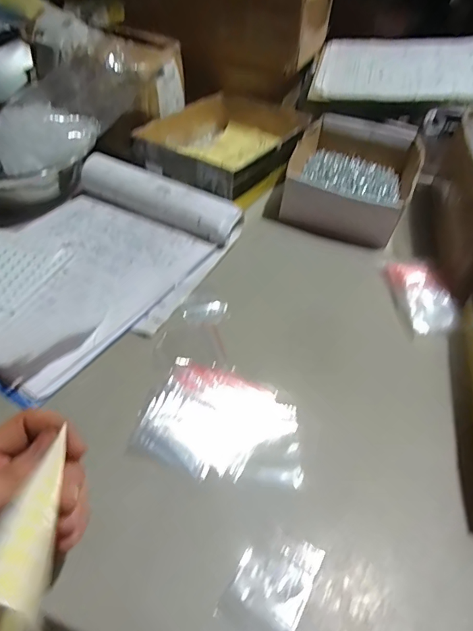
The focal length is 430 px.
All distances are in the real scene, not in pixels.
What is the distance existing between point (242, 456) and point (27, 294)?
27.8cm

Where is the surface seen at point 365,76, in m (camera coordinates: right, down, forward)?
(0.223, -0.413, 0.750)

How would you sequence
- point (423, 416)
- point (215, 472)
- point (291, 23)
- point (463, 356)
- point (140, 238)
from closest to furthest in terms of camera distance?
1. point (215, 472)
2. point (423, 416)
3. point (463, 356)
4. point (140, 238)
5. point (291, 23)

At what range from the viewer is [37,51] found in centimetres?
60.4

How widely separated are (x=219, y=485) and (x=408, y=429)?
0.18 meters

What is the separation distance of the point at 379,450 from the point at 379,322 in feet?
0.46

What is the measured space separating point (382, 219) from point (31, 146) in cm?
44.5

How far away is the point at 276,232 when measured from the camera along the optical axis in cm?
58.1

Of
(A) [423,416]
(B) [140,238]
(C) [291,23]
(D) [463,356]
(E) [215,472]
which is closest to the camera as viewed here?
(E) [215,472]

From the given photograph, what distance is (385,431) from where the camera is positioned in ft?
1.32

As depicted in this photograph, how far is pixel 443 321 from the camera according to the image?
475mm

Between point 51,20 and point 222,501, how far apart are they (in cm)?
65.1

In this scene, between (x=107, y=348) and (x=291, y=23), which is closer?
(x=107, y=348)

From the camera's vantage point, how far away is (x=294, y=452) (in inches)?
13.94

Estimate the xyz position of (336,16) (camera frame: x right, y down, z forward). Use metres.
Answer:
(0.204, -0.608, 0.883)

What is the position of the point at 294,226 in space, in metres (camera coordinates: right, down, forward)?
(0.079, -0.122, 0.599)

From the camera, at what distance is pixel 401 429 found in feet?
1.31

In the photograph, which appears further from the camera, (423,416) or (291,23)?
(291,23)

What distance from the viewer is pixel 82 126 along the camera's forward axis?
1.798 ft

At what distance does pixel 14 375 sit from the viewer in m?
0.38

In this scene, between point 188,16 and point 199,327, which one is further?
point 188,16

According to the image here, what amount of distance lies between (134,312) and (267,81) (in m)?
0.48

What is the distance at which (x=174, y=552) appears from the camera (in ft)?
1.02
